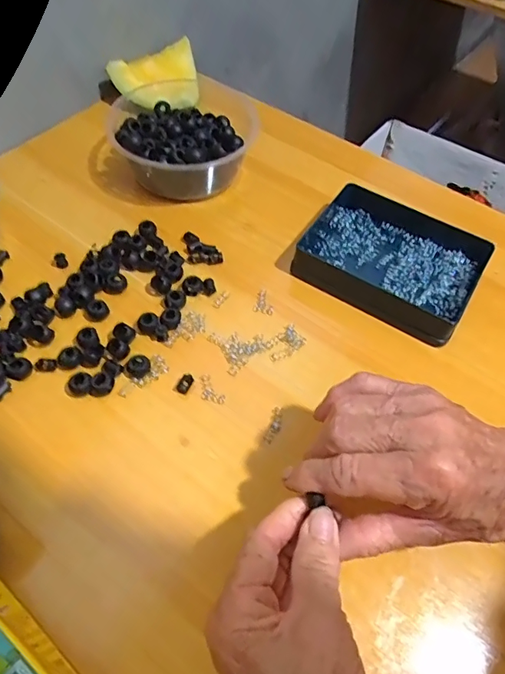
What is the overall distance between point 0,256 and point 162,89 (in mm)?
255

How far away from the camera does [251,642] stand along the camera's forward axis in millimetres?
200

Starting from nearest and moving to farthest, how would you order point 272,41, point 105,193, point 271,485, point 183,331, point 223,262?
point 271,485, point 183,331, point 223,262, point 105,193, point 272,41

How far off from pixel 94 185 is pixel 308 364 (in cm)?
29.3

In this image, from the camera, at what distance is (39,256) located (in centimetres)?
41.7

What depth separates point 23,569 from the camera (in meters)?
0.278

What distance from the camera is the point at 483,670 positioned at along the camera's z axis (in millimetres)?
263

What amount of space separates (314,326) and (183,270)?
0.412 feet

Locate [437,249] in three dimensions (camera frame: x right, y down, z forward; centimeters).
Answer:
(17.1, -8.1, 42.9)

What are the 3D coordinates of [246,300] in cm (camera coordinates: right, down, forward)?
(-0.5, -3.1, 39.8)

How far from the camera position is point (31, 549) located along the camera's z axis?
0.286 meters

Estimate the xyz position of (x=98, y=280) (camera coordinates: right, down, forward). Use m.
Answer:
(-0.130, -0.047, 0.390)

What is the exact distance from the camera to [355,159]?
1.679 feet

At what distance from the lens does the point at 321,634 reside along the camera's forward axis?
194mm

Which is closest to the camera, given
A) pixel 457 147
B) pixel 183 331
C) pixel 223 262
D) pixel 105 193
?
pixel 183 331

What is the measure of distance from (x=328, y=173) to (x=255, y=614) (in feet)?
1.411

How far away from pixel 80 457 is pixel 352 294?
24.6 cm

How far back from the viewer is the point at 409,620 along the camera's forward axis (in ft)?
0.899

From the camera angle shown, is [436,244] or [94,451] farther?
[436,244]

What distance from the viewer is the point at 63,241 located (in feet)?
1.405

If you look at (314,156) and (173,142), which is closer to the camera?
(173,142)

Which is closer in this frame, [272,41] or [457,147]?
[272,41]

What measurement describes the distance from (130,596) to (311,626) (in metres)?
0.129
